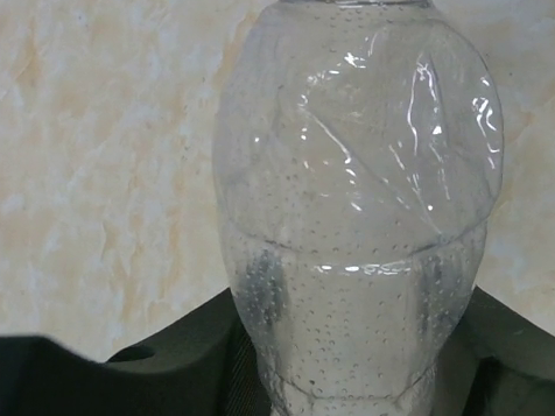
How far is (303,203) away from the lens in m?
0.07

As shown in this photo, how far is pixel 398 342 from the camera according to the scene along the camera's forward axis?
0.08 metres

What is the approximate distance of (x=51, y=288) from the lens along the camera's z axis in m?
0.39

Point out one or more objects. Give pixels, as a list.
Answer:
- clear bottle (353, 181)

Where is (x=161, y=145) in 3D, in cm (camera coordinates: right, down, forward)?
(-7.6, -4.2, 35.2)

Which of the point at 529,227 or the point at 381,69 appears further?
the point at 529,227

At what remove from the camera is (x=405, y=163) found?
7.1cm

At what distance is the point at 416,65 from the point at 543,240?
0.19 metres

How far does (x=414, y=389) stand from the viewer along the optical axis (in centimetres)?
8.6

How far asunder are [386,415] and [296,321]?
25mm

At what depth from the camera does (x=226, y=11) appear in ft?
1.11

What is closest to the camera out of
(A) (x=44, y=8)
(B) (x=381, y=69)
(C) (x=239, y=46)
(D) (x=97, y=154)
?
(B) (x=381, y=69)

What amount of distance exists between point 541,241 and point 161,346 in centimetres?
20.1

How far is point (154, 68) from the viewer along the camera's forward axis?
1.197 ft

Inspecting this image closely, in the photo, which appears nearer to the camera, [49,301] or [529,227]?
[529,227]

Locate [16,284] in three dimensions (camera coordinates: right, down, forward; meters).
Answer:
(-0.190, 0.057, 0.406)

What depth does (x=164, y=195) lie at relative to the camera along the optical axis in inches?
13.56

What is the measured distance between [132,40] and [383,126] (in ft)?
1.15
